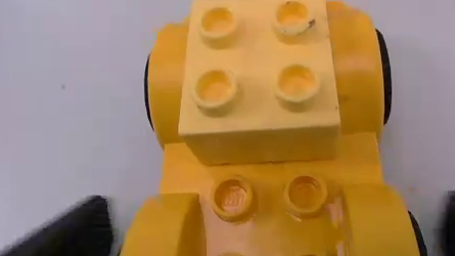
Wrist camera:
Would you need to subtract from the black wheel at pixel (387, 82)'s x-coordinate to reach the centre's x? yes
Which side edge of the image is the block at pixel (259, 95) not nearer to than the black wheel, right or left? right
